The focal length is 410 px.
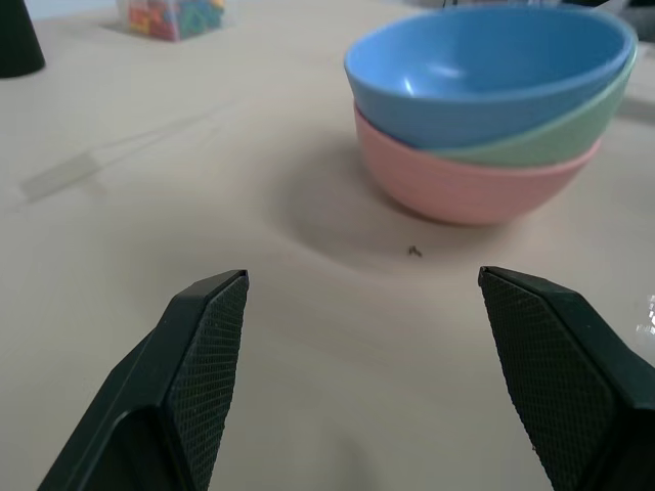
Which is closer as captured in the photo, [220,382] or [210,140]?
[220,382]

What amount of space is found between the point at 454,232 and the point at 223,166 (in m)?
0.163

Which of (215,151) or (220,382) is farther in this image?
(215,151)

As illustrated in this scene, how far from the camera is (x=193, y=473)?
0.064m

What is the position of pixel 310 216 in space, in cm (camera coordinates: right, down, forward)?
(-1.0, -1.8, 24.3)

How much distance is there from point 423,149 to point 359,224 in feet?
0.209

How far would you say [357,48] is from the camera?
0.229 metres

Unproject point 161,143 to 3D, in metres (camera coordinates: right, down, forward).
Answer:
(-0.127, -0.079, 0.311)

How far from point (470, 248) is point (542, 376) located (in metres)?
0.154

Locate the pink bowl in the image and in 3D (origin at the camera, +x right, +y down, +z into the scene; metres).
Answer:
[461,184], at (0.063, -0.029, 0.192)

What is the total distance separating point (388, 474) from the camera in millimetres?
132

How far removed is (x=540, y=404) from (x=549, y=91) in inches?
5.18

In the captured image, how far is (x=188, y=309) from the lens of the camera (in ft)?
0.241

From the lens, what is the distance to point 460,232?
230mm

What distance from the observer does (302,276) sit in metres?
0.205

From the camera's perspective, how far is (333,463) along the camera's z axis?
0.134 metres

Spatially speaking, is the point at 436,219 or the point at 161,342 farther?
the point at 436,219

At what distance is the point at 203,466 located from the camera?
0.067 m
